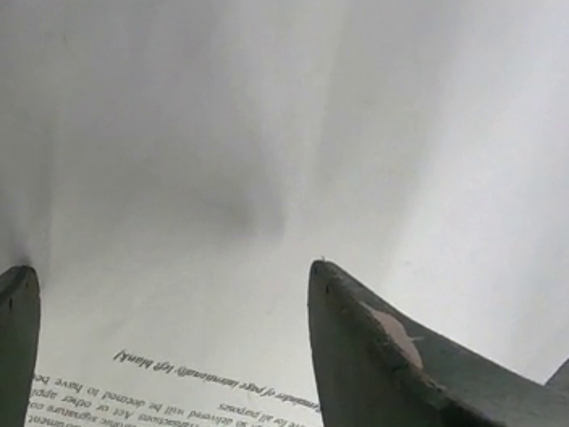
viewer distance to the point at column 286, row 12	13.5 cm
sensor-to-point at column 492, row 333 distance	21.3 cm
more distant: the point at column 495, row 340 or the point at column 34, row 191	the point at column 495, row 340
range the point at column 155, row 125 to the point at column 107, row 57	1.8 cm
